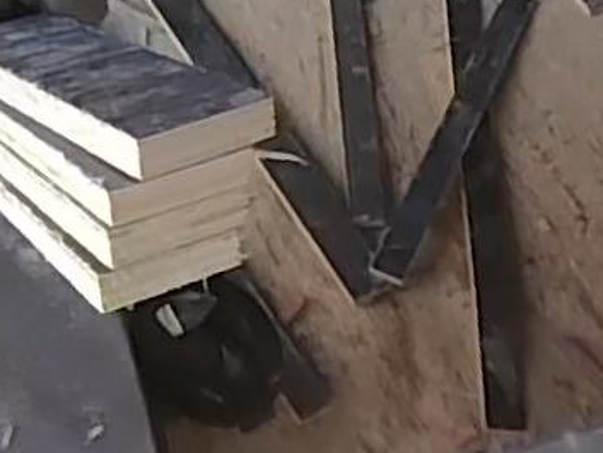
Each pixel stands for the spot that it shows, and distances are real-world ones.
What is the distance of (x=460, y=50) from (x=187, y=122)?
4.793 ft

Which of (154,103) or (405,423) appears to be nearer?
(154,103)

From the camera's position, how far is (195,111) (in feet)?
1.017

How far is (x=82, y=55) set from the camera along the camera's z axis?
1.219ft

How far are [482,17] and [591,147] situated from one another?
0.939ft

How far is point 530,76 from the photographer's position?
1.695 m

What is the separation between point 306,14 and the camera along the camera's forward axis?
68.77 inches

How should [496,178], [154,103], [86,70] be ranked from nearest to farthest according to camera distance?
1. [154,103]
2. [86,70]
3. [496,178]

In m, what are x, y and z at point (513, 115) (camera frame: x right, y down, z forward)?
(0.327, -0.174, 1.658)

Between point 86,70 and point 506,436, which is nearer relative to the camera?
point 86,70

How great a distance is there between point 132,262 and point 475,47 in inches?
57.95

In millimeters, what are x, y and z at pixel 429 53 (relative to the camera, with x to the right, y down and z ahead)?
(208, -281, 1719)

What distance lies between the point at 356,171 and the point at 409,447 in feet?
1.362

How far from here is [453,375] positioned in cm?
143.4

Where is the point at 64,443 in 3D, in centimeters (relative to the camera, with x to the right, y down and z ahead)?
(-13.2, 11.9, 59.5)

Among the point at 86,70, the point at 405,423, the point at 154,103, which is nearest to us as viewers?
the point at 154,103

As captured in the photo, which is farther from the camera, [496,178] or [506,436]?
[496,178]

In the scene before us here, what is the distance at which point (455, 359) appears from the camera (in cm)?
144.3

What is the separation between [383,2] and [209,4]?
0.299m

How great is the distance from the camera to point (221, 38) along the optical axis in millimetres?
1713

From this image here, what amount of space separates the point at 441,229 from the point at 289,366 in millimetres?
313

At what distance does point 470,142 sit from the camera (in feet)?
5.255

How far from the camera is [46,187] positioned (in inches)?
13.15
